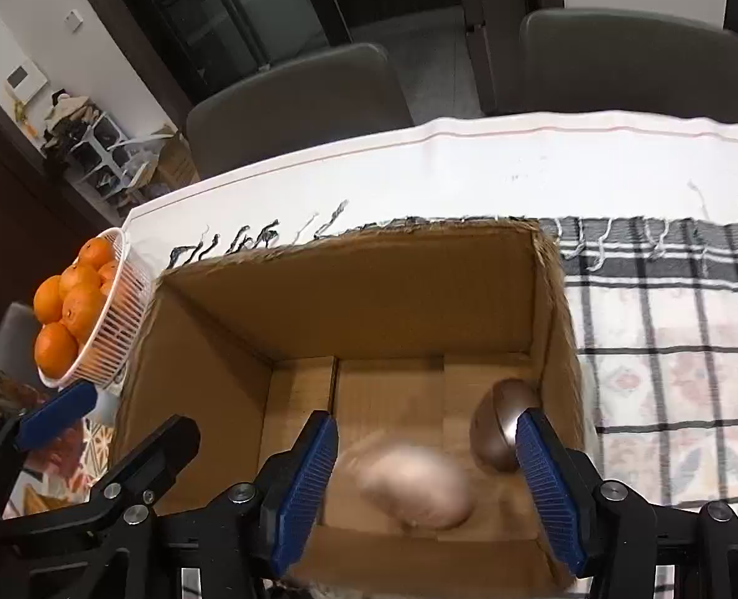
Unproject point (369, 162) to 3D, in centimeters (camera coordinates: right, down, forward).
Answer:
(-0.3, -16.9, 45.2)

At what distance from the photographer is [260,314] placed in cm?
25.9

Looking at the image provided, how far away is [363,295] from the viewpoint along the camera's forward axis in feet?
0.723

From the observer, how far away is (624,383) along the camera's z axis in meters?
0.229

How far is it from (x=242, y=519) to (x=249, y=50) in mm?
1629

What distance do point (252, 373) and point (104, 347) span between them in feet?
0.872

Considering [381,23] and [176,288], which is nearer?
[176,288]

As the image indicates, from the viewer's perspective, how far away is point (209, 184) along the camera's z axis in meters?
0.583

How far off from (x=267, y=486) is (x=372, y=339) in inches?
7.58

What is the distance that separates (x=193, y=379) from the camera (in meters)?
0.245

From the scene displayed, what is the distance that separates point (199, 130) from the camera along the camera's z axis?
544 millimetres

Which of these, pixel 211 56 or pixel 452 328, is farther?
pixel 211 56

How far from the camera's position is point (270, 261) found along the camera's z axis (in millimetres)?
203

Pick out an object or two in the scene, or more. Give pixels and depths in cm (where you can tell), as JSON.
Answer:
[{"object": "open cardboard box", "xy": [370, 283], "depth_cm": 20.9}, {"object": "pale pink toy", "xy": [417, 488]}, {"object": "silver computer mouse", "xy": [501, 420], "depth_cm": 20.2}]

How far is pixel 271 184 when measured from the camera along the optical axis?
505 mm

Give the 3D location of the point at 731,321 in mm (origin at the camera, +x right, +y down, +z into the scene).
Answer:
(296, 14, 210)

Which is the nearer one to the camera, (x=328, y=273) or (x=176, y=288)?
(x=328, y=273)

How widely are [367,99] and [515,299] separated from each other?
38.2 centimetres
